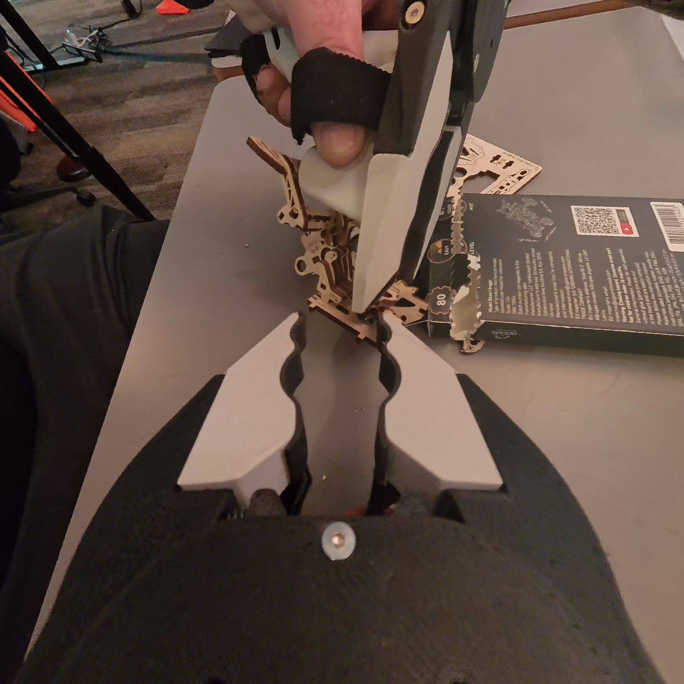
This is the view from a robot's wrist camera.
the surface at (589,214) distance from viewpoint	0.17m
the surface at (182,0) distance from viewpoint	0.14m
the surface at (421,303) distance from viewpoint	0.16m
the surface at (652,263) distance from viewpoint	0.15m
